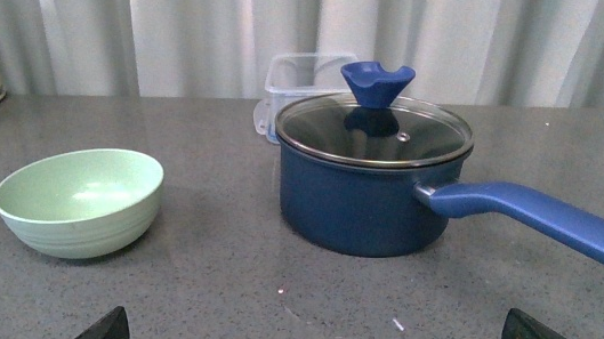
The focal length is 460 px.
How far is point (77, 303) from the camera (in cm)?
33.4
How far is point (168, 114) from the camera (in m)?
0.701
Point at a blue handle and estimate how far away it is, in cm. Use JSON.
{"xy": [375, 86], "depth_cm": 36.6}
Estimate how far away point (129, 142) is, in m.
0.607
